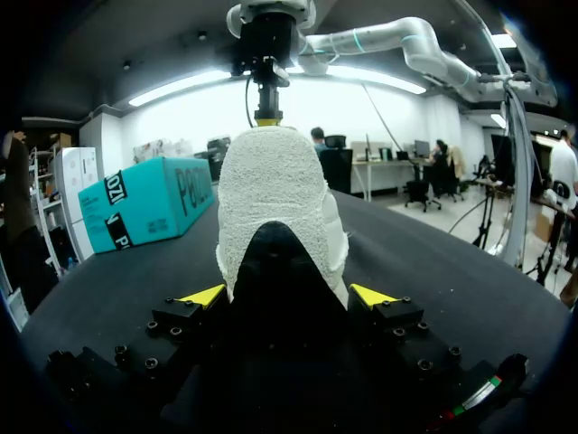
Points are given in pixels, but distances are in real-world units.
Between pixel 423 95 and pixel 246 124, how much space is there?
4480 millimetres

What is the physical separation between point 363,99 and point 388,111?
678mm

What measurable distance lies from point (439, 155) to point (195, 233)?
3529 mm

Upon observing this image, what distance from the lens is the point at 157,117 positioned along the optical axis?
243.1 cm

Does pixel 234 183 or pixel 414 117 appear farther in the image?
pixel 414 117

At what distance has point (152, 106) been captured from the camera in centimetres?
233.7

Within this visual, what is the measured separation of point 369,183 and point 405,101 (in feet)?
8.379

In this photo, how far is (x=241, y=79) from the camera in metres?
2.539

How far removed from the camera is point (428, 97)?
314.3cm

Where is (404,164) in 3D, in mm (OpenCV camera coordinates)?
(2135, -1077, 2976)

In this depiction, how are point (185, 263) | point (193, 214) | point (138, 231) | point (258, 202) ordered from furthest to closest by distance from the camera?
point (193, 214), point (138, 231), point (185, 263), point (258, 202)

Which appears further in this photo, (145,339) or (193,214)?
(193,214)

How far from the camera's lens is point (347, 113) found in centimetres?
307.0

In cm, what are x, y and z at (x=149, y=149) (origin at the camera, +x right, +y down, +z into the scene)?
(-252.0, -130.3, 257.3)

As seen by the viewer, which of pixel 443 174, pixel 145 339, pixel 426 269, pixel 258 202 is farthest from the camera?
pixel 443 174

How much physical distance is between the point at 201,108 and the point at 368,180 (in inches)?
126.45

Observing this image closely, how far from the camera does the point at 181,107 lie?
2483mm

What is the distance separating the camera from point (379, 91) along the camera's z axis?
3.031 m

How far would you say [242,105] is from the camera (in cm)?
269.9

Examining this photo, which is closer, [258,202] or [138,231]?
[258,202]

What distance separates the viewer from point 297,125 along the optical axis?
9.837 feet

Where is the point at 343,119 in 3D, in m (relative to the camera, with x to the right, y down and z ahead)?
(1.011, -1.904, 3.096)

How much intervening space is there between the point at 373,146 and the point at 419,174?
1.078 meters
